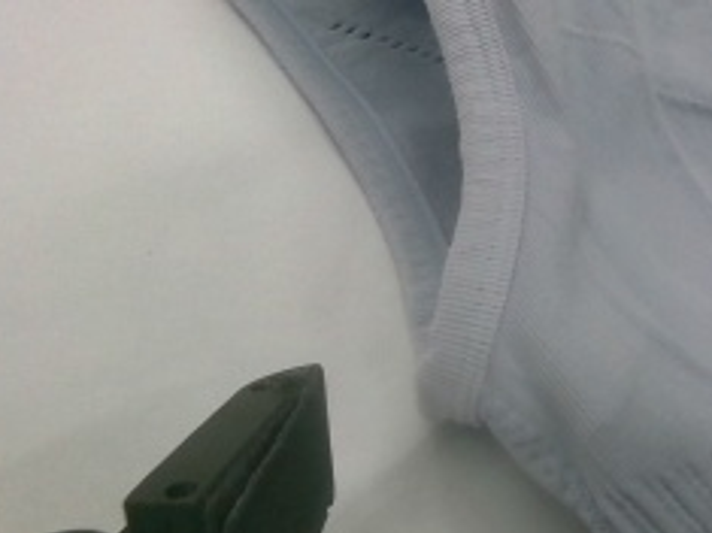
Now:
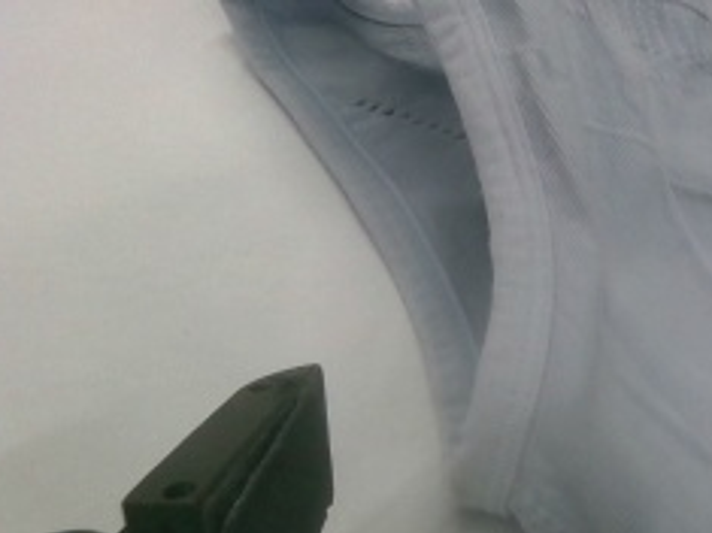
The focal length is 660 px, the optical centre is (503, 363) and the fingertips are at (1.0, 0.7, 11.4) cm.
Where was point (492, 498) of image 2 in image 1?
[461, 405]
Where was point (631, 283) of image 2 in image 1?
[613, 192]
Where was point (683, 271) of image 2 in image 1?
[670, 182]
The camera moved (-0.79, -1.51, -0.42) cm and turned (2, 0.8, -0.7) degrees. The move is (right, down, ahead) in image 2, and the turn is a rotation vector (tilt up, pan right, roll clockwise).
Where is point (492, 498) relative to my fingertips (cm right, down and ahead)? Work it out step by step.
Same point in image 1: (461, 405)
Lens distortion: small
Corrected for the turn = (461, 405) rotated by (-2, -0.8, 0.7) degrees = (451, 428)
Parallax in y = 428 - 498 = -70 px
Pixels from centre = 428 - 363 = 65 px
Depth = (focal length × move down - pixels from centre × move ahead) / parallax = (660 × (-1.51) - 65 × (-0.42)) / (-70) = (-996.6 - (-27.3)) / (-70) = -969.3 / (-70) = 13.8 cm
Right of the camera = (x - centre x) × depth / focal length = (492 - 503) × 13.8 / 660 = -0.2 cm
Down from the camera = (y - centre y) × depth / focal length = (498 - 363) × 13.8 / 660 = 2.8 cm
From the fingertips = (right, down, depth) - fingertips = (-0.2, 2.8, 13.8) - (1.0, 0.7, 11.4) = (-1.2, 2.1, 2.4) cm
Between the fingers? no
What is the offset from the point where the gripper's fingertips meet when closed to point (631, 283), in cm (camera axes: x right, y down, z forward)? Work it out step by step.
Same point in image 1: (613, 192)
Lens distortion: small
Corrected for the turn = (613, 192) rotated by (-2, -0.8, 0.7) degrees = (605, 218)
Parallax in y = 218 - 283 = -65 px
Pixels from centre = 218 - 363 = -145 px
Depth = (focal length × move down - pixels from centre × move ahead) / parallax = (660 × (-1.51) - (-145) × (-0.42)) / (-65) = (-996.6 - 60.9) / (-65) = -1057.5 / (-65) = 16.3 cm
Right of the camera = (x - centre x) × depth / focal length = (631 - 503) × 16.3 / 660 = 3.2 cm
Down from the camera = (y - centre y) × depth / focal length = (283 - 363) × 16.3 / 660 = -2.0 cm
From the fingertips = (right, down, depth) - fingertips = (3.2, -2.0, 16.3) - (1.0, 0.7, 11.4) = (2.2, -2.7, 4.9) cm
Between the fingers? no
